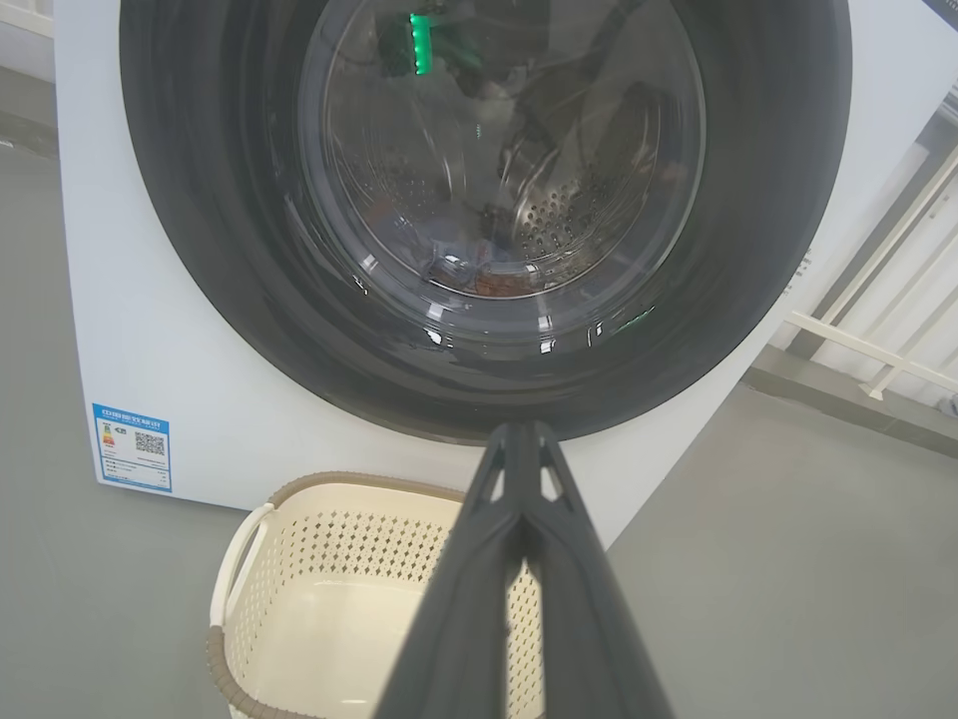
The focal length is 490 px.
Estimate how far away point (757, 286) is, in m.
0.38
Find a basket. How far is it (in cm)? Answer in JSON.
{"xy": [317, 600], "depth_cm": 48.2}
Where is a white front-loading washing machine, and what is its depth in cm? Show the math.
Position in the image: (450, 216)
Opposite edges: (71, 271), (805, 271)
Apparent span = 805 - 71 = 734 px
Real span: about 55.6 cm
Distance = focal length * real span / apparent span = 490 * 55.6 / 734 = 37.1 cm
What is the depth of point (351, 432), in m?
0.46
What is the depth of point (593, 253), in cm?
41.3
